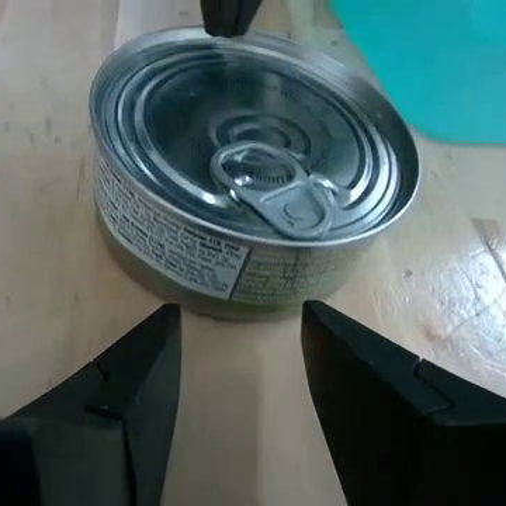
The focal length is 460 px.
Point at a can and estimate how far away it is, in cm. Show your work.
Pixel: (259, 167)
Edges: (97, 173), (418, 173)
Span in pixels = 418 - 97 = 321 px
Actual span ≈ 7.9 cm
Distance = focal length × actual span / span in pixels = 460 × 7.9 / 321 = 11.3 cm
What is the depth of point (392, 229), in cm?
15.2
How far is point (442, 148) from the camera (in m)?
0.187
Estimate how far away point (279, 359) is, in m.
0.115
